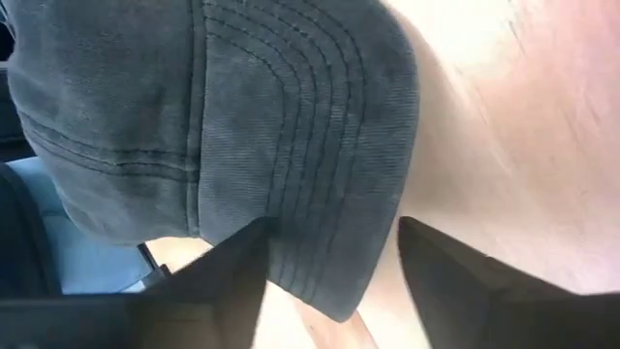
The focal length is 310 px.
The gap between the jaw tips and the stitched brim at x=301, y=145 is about 3.2 cm.
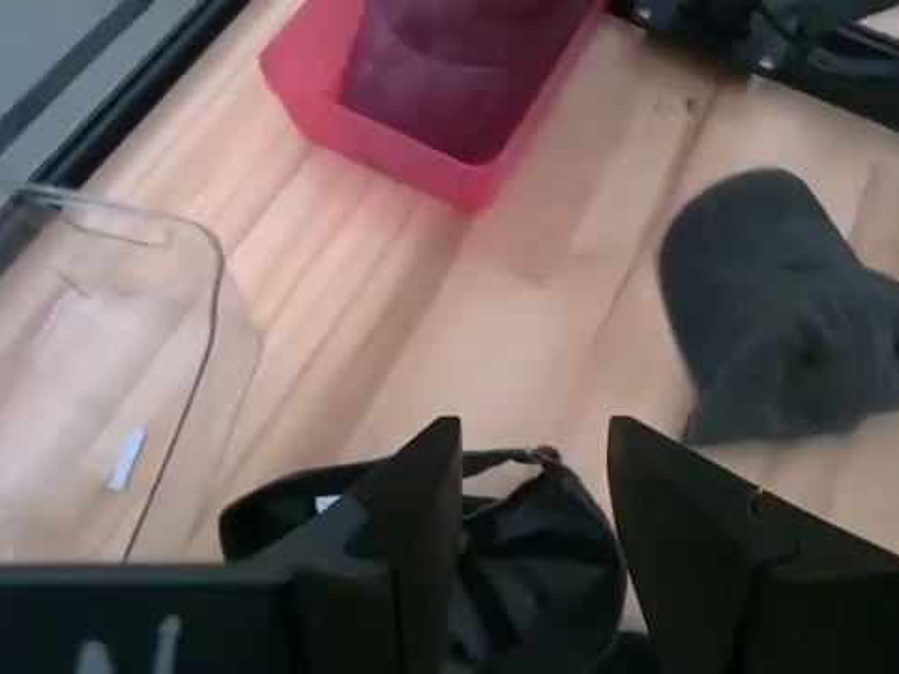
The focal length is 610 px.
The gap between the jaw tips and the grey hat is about 30.0 cm.
